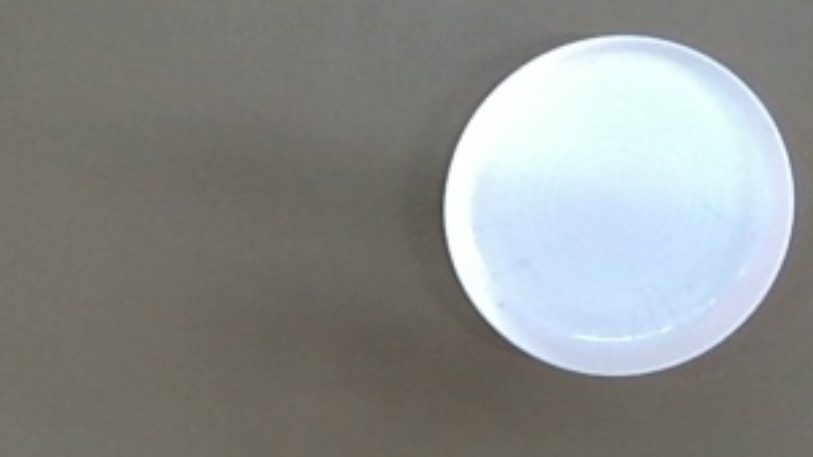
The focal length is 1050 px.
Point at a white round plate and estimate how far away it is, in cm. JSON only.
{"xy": [617, 206], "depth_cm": 56.9}
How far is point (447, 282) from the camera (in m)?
0.587
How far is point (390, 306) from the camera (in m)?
0.592
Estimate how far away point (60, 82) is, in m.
0.580
